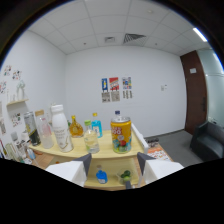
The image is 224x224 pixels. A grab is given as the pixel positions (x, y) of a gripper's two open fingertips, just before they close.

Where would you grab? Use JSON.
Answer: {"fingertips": [[92, 174], [108, 168]]}

